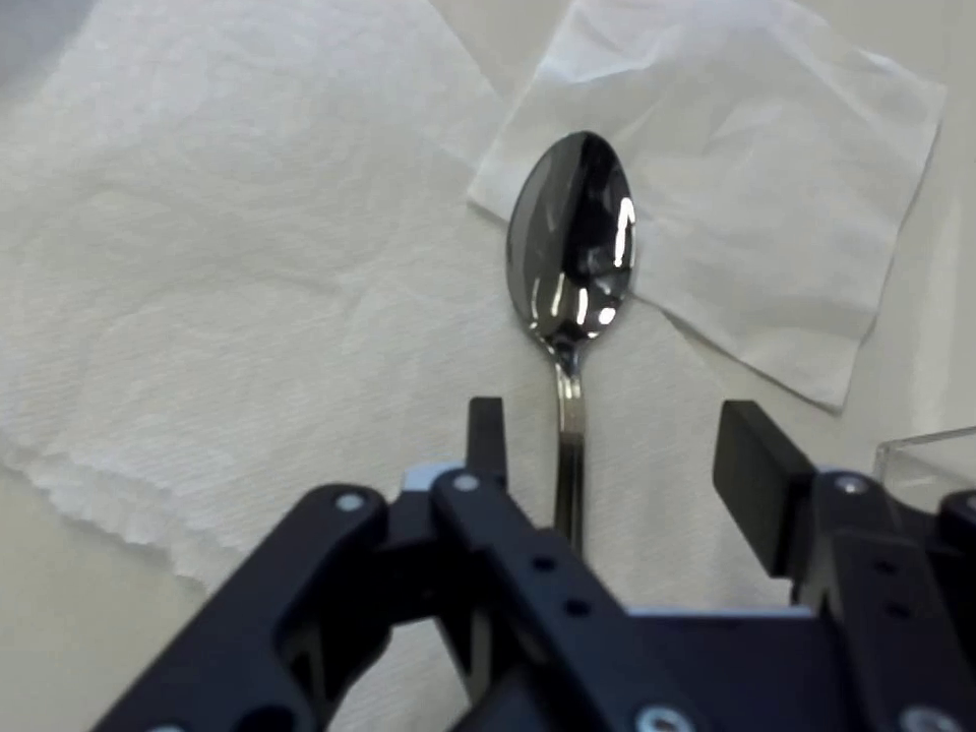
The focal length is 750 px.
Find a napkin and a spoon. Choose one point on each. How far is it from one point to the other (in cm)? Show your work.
Napkin: at (770, 125), depth ≈ 23.0 cm
Spoon: at (571, 247), depth ≈ 19.4 cm
Difference across the image ≈ 7.9 cm
Depth difference = 23.0 - 19.4 = 3.6 cm
Straight-line distance = √(difference across the image² + depth difference²) = √(7.9² + 3.6²) = 8.7 cm
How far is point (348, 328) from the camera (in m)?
0.187
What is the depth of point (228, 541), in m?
0.169
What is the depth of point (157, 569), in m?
0.164
